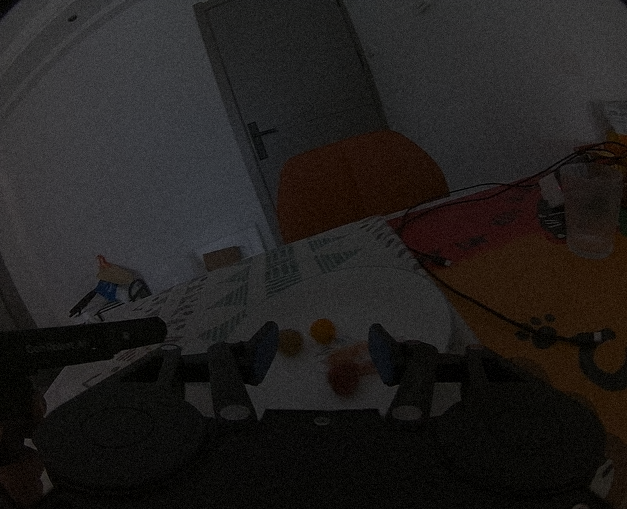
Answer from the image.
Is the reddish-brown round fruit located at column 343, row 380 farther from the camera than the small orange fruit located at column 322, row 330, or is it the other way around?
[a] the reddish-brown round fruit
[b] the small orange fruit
[b] the small orange fruit
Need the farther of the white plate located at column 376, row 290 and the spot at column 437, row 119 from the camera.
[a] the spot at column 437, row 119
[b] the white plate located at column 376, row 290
[a] the spot at column 437, row 119
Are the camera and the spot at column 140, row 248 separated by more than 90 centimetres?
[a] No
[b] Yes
[b] Yes
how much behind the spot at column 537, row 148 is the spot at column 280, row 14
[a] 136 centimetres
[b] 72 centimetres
[b] 72 centimetres
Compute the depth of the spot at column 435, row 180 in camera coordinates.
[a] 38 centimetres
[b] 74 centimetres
[b] 74 centimetres
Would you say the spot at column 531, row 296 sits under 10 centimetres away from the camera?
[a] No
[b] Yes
[a] No
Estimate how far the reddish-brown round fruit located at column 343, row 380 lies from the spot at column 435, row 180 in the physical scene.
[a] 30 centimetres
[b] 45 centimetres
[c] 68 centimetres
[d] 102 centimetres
[c] 68 centimetres
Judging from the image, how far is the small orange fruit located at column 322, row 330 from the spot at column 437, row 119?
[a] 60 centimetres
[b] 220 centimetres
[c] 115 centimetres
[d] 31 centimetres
[c] 115 centimetres
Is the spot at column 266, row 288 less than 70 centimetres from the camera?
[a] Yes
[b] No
[a] Yes
